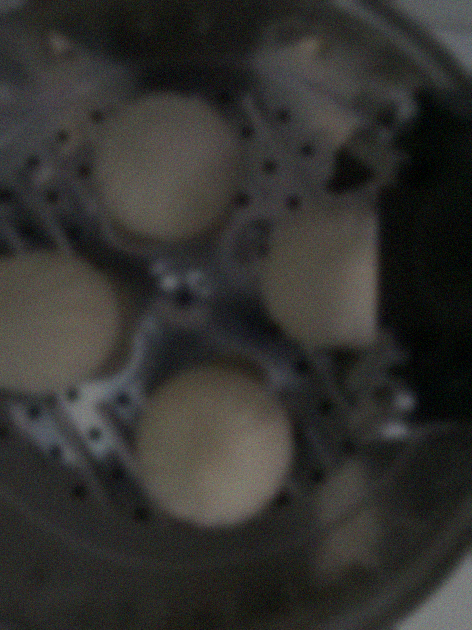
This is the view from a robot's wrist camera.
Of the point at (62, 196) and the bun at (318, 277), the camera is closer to the bun at (318, 277).
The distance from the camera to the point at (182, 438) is 189 mm.
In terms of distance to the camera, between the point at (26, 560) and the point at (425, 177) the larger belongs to the point at (26, 560).
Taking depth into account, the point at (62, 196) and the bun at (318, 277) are 152 mm apart.
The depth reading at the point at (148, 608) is 199 mm.
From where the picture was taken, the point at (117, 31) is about 205 mm away.
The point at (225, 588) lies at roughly 212 mm from the camera.
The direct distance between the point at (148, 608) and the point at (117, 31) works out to 279 mm.
